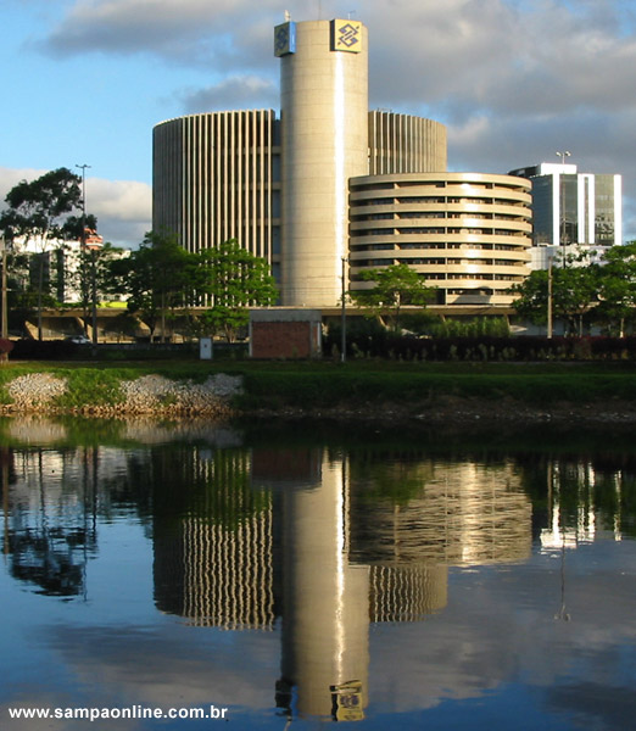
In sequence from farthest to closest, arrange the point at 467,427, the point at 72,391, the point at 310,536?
1. the point at 72,391
2. the point at 467,427
3. the point at 310,536

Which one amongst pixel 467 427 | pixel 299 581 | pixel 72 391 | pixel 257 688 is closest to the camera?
pixel 257 688

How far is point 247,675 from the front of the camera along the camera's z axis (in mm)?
12242

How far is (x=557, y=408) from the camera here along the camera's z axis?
5094cm

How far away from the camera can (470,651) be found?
13.1 meters

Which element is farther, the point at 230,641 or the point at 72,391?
the point at 72,391

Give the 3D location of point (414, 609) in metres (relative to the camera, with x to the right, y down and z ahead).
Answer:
(1.34, 3.37, 14.96)

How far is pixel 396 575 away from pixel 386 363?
4740cm

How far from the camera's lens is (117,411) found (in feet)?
178

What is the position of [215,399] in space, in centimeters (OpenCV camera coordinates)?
(-514, 167, 5409)

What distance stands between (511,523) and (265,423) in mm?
27383

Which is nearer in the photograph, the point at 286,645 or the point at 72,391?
the point at 286,645

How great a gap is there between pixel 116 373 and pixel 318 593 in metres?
41.9

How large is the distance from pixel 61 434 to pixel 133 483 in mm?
15694

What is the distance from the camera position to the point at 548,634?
13719 mm

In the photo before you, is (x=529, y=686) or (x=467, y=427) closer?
(x=529, y=686)

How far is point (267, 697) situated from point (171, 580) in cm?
545

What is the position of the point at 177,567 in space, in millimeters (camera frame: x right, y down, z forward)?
(-2303, 3300, 17734)

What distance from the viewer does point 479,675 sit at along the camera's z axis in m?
12.2

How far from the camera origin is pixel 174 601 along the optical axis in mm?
15461

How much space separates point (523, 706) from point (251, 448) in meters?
26.3

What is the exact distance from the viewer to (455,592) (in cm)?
1591

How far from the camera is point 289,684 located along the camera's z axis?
1205 centimetres
